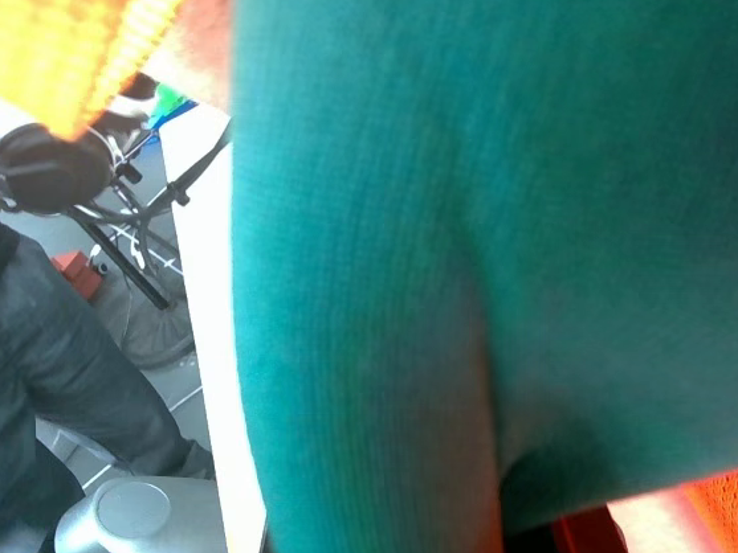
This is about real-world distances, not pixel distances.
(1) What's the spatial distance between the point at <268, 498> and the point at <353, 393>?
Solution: 0.7 inches.
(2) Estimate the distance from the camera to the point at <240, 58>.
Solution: 1.9 inches.
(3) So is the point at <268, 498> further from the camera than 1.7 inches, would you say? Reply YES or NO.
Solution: YES.
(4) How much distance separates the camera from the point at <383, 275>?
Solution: 2.0 inches.
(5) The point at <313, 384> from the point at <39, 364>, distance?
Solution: 31.0 inches.
